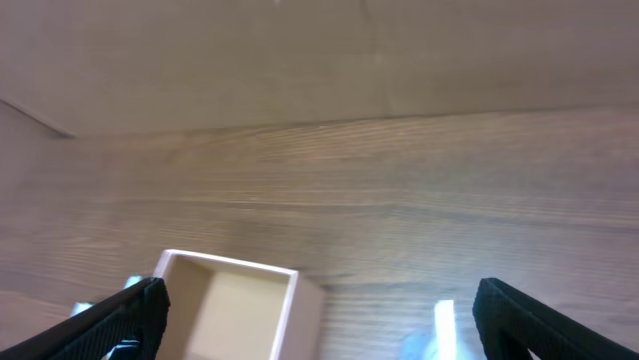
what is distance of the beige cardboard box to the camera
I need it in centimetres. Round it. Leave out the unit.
46
